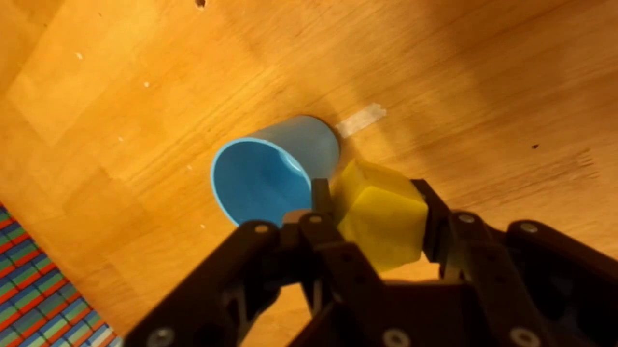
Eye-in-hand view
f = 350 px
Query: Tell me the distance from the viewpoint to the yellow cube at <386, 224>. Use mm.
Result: 143 mm
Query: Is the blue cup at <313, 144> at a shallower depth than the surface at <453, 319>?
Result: no
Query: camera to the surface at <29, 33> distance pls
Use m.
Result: 0.374 m
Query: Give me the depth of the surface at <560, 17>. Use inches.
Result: 7.9 in
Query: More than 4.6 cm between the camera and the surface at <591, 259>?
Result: yes
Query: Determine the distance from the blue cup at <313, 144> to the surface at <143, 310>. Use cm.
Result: 46.8 cm
